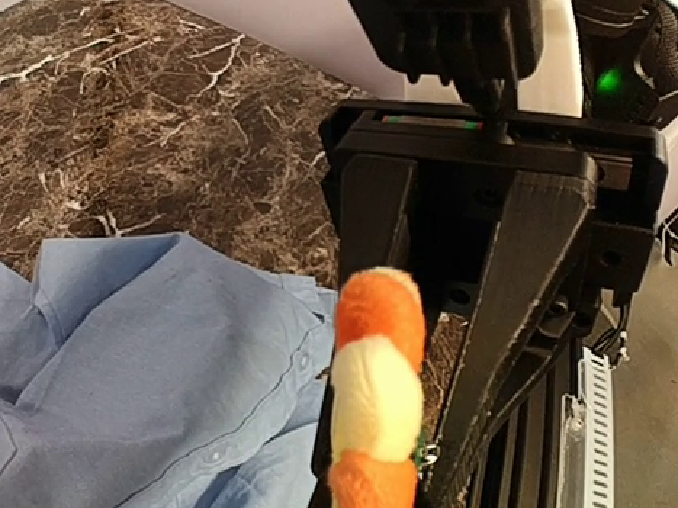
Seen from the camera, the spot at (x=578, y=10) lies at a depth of 14.5 centimetres.
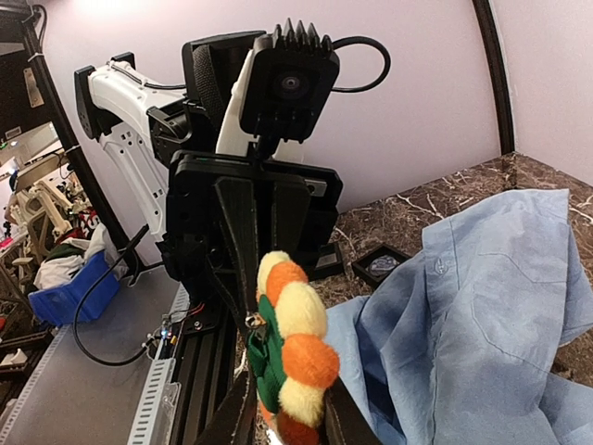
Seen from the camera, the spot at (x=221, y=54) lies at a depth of 18.7 centimetres.
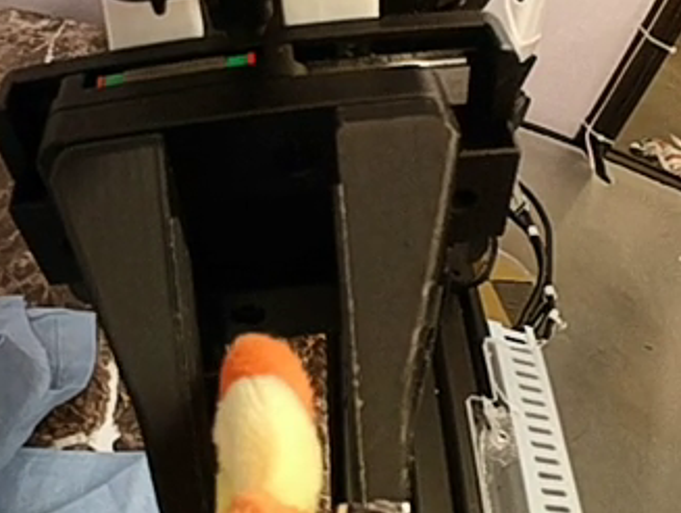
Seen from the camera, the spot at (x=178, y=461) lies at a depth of 9.4 centimetres.
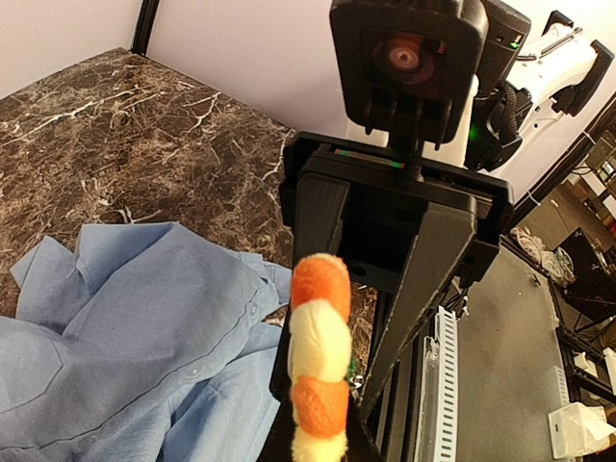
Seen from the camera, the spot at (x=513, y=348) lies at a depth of 50.7 centimetres.
